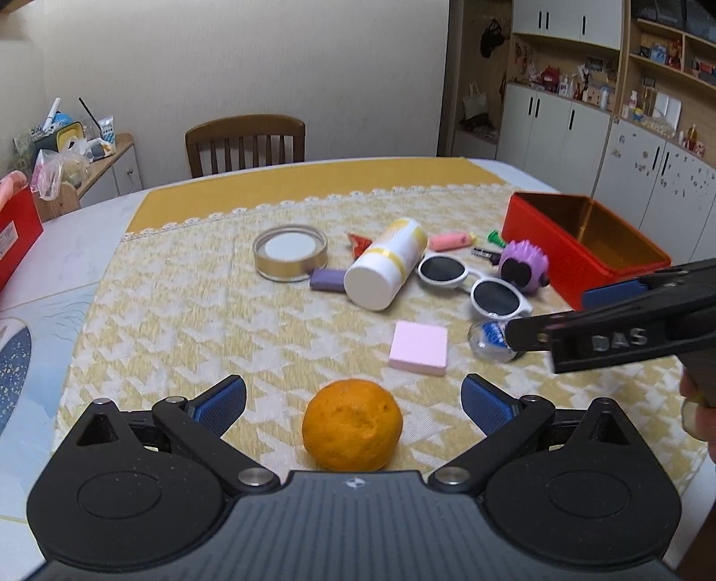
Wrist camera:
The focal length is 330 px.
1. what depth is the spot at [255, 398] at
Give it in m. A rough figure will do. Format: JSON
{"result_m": 0.22}
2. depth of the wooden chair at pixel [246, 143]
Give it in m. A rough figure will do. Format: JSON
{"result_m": 1.09}
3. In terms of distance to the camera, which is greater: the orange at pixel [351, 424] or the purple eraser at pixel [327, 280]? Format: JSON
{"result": "purple eraser"}
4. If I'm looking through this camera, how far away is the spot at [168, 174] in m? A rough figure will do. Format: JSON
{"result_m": 1.07}
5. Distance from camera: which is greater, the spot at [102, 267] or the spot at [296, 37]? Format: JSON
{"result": "spot at [296, 37]"}
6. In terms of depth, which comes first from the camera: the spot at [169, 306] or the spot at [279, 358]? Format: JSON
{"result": "spot at [279, 358]"}
